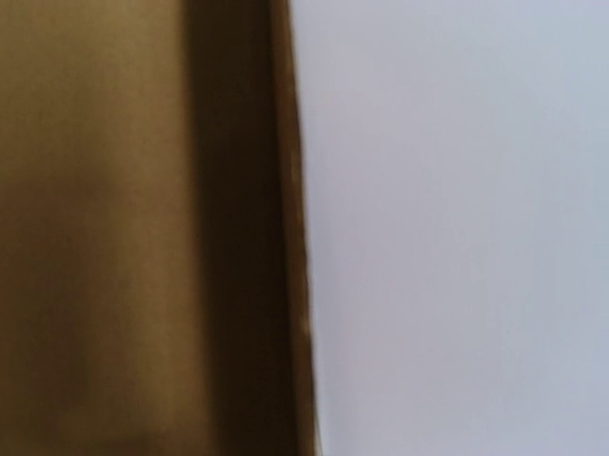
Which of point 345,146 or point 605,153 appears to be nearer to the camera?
point 605,153

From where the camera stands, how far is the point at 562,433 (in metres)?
0.502

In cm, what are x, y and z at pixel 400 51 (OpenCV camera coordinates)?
(11.5, -20.2, 53.1)

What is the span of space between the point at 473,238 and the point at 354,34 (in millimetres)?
275

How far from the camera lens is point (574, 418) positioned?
0.495 m

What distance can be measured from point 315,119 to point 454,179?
0.181 metres

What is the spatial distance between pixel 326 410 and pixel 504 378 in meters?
0.235

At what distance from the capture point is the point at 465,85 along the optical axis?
50.6 cm

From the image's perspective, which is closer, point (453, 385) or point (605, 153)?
point (605, 153)

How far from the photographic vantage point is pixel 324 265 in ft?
1.969

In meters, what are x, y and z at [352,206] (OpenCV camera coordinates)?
(0.063, -0.026, 0.577)

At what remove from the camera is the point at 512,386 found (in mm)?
522

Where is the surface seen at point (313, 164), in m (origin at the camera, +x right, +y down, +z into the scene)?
(0.017, -0.078, 0.590)

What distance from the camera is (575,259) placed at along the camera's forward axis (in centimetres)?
48.0

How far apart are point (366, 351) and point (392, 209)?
0.180 meters

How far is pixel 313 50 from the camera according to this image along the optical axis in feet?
1.877

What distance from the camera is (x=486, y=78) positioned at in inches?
19.53

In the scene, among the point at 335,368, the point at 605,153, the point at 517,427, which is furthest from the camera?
the point at 335,368

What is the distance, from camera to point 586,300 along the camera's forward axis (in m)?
0.480

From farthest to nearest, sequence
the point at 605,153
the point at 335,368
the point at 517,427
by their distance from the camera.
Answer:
1. the point at 335,368
2. the point at 517,427
3. the point at 605,153

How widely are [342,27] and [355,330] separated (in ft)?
1.214

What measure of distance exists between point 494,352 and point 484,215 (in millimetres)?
160
